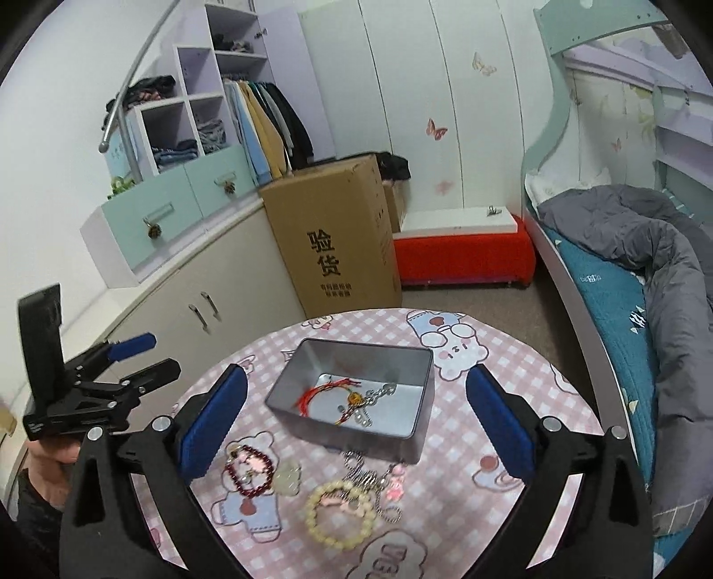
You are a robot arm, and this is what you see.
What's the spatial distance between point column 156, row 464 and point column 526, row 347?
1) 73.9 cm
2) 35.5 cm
2
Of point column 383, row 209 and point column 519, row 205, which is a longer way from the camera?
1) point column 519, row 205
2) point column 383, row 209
1
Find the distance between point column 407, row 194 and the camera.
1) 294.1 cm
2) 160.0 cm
2
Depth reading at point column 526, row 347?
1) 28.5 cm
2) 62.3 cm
1
